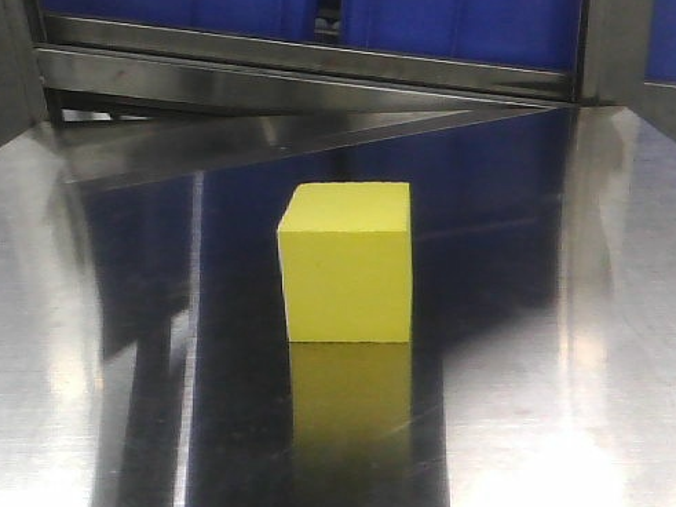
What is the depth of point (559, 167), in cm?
83.3
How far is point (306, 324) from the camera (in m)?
0.33
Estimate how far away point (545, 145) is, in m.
0.83
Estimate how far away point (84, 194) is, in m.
0.79
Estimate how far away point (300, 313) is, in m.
0.32
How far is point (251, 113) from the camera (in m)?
0.72
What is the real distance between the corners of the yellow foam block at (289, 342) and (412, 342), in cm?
5.9
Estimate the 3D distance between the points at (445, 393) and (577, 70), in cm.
55.2
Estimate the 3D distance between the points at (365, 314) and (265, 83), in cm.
46.0
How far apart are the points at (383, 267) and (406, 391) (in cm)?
6.9
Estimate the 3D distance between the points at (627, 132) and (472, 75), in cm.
18.2
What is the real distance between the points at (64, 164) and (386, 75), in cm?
36.2
